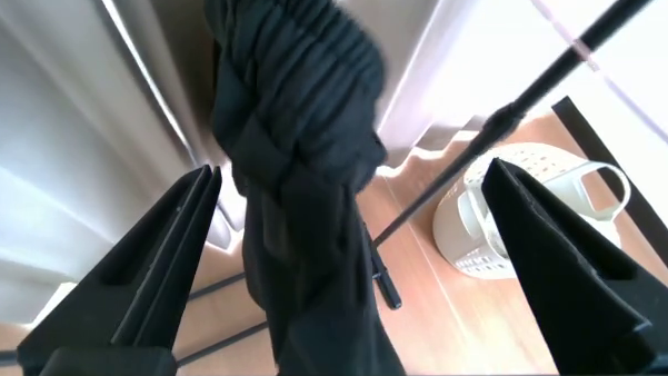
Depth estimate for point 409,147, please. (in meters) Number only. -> 1.235
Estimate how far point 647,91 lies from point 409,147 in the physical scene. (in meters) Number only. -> 0.826
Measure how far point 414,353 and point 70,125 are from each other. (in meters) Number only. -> 1.067
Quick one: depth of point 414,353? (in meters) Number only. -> 1.121
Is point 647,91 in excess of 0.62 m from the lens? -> yes
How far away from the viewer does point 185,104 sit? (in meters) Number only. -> 0.539
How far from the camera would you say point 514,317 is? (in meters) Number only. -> 1.204
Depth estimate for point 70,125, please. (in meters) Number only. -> 0.497
